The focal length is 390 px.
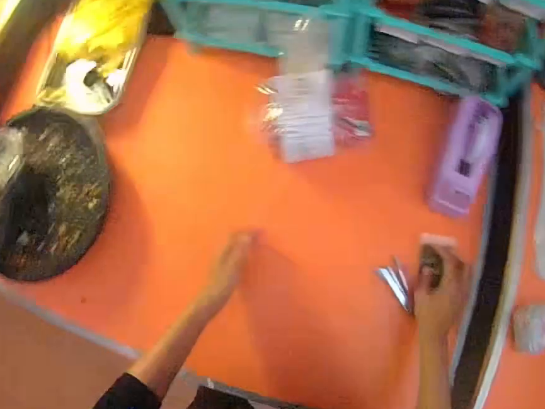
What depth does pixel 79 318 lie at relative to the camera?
24.21 inches

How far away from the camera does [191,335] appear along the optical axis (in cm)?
45.4

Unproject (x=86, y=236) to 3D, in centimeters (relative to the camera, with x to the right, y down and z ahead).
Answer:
(-31.6, 5.8, 60.5)

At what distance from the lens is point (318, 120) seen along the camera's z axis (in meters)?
0.578

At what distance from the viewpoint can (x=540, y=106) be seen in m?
0.532

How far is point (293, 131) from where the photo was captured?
0.580 metres

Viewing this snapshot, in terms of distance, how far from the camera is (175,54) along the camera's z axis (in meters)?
0.780

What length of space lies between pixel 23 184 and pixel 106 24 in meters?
0.377

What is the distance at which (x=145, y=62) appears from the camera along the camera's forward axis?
777 millimetres

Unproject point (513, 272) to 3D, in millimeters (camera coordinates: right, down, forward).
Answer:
(371, 106, 502)

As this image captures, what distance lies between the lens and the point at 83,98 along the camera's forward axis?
664mm

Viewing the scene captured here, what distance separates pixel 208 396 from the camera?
56.6 cm

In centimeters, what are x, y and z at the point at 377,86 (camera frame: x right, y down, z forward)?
(18.7, -20.2, 63.8)

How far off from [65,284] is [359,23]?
653 millimetres

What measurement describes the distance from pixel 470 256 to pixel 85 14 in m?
0.911
